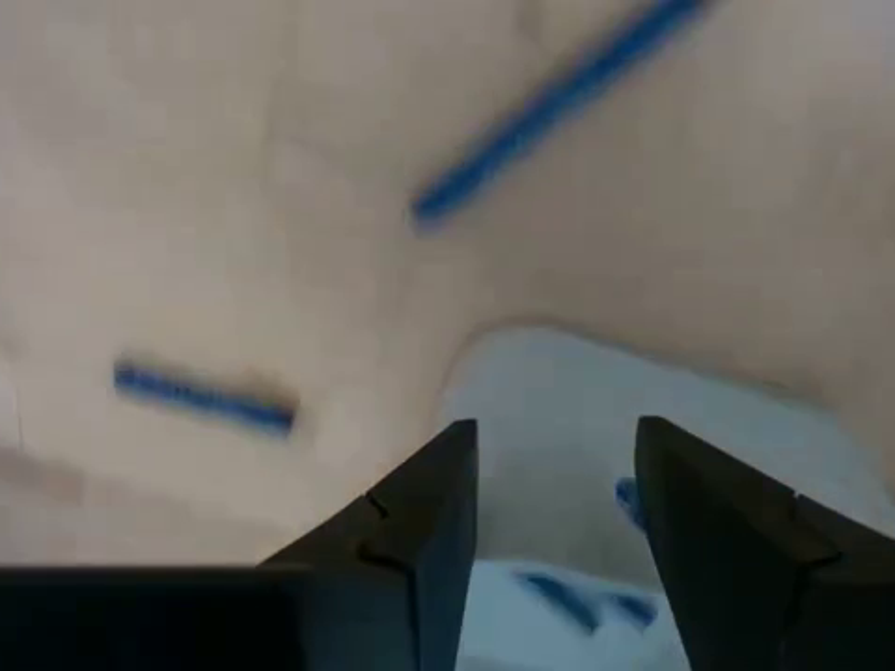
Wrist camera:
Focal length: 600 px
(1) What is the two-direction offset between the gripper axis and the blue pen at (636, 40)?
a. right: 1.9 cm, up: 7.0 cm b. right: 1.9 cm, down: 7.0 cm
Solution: a. right: 1.9 cm, up: 7.0 cm
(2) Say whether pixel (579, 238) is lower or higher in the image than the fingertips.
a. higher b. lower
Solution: a. higher
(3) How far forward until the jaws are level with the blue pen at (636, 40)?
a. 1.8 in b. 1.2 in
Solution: a. 1.8 in
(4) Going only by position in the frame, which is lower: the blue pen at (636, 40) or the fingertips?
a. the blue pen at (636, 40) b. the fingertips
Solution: b. the fingertips
